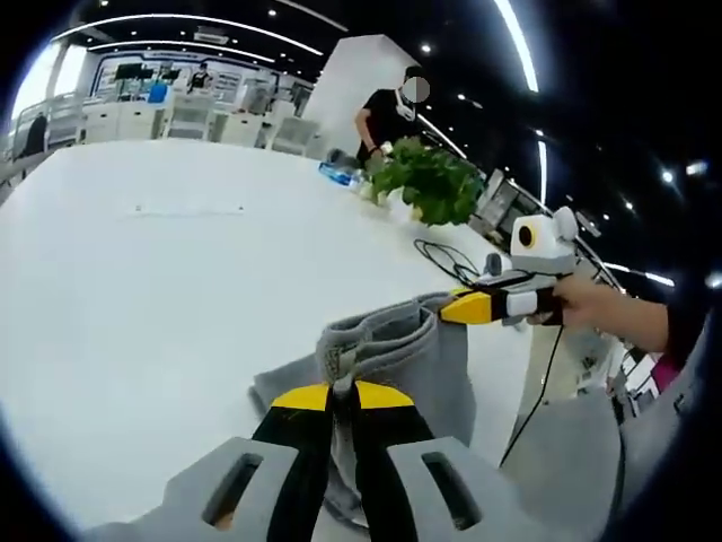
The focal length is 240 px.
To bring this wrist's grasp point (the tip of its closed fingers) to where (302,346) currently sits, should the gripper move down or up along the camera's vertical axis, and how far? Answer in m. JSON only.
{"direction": "down", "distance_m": 0.024}

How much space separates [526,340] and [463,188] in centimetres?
48.4

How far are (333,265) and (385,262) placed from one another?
13.7 centimetres

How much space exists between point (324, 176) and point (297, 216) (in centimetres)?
45.0

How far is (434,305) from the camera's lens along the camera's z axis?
0.673 feet

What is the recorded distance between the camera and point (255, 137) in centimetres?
208.0

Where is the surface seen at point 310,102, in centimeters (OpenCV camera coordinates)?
(-63.1, -265.5, 294.3)

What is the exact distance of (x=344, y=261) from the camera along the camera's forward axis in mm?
419

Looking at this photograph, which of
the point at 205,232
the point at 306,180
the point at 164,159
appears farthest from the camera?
the point at 306,180

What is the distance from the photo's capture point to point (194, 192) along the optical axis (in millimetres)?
386

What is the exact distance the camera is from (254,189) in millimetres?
506

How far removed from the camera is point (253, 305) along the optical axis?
25.4cm

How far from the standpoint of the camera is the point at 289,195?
1.826 ft

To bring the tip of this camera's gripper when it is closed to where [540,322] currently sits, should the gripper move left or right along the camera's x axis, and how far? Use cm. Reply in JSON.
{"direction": "right", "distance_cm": 22.0}

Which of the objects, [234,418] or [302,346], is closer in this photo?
[234,418]

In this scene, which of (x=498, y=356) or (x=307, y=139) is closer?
(x=498, y=356)

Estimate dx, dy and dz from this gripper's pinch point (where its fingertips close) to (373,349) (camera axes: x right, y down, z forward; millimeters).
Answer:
(15, -8, 9)

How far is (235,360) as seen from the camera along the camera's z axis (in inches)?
7.55

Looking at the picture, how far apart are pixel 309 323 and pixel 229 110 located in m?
2.804

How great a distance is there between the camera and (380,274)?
0.439m

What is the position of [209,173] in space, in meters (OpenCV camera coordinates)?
(-0.355, -0.253, 0.480)

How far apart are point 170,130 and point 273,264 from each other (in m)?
2.451

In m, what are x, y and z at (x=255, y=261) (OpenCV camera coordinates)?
(-0.134, -0.019, 0.315)

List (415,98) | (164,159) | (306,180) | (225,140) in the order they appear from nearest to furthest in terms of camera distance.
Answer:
1. (164,159)
2. (306,180)
3. (415,98)
4. (225,140)

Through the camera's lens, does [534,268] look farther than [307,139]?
No

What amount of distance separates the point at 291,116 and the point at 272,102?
3.263 ft

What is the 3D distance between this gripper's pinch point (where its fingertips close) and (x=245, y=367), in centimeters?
12.1
